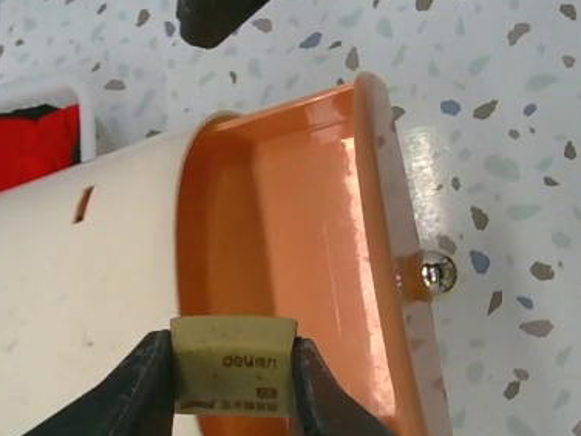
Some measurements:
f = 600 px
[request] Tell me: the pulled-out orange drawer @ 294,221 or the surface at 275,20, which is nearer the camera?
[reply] The pulled-out orange drawer @ 294,221
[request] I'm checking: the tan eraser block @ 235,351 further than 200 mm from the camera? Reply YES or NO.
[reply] NO
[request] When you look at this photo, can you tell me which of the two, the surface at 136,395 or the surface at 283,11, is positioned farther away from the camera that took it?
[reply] The surface at 283,11
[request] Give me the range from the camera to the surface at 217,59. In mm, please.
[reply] 567 mm
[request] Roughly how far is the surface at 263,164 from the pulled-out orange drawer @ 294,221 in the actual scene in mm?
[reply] 37 mm
